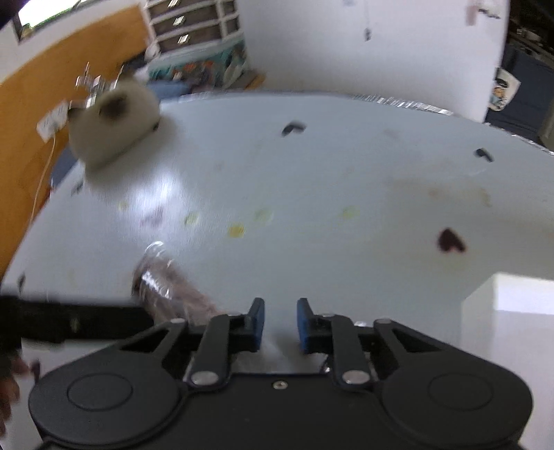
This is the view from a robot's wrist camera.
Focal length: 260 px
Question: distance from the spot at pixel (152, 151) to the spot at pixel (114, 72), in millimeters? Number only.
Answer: 1034

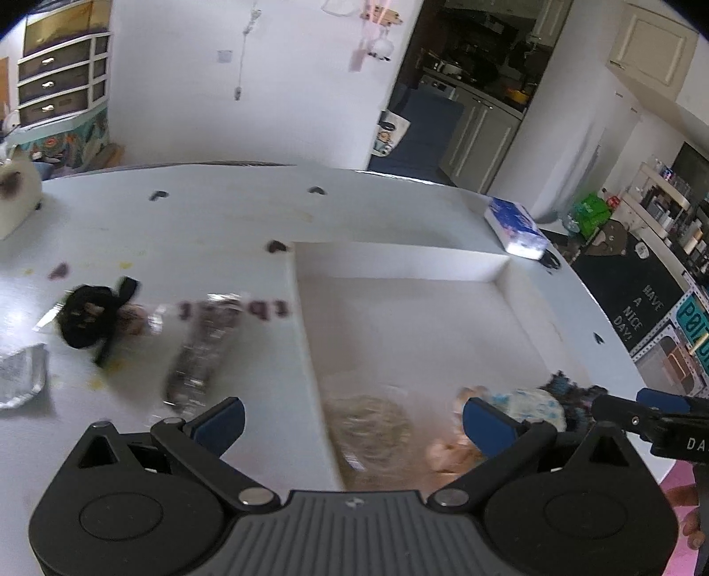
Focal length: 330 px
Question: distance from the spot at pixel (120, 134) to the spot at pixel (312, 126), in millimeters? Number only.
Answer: 831

